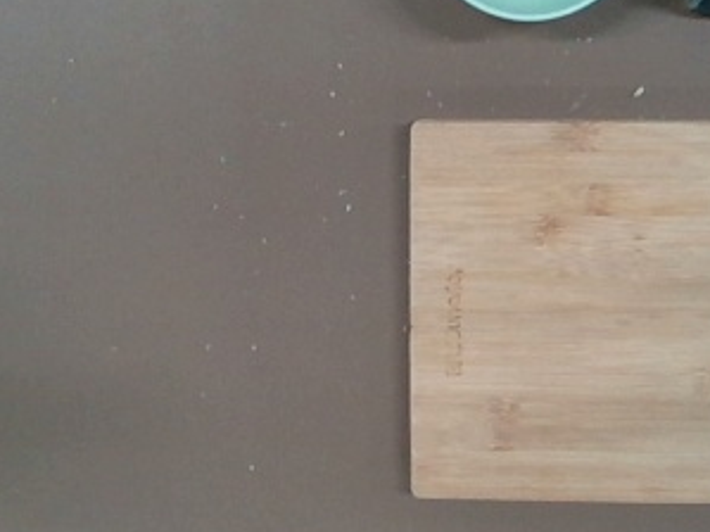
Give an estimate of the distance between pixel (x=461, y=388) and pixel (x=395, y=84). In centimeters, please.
19 centimeters
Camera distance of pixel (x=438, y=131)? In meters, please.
0.53 meters
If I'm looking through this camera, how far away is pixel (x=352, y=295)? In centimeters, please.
57 centimeters
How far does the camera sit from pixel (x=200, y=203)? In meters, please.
0.57 meters
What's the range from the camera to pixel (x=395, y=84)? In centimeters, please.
54 centimeters
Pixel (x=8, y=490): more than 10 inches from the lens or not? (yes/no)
yes
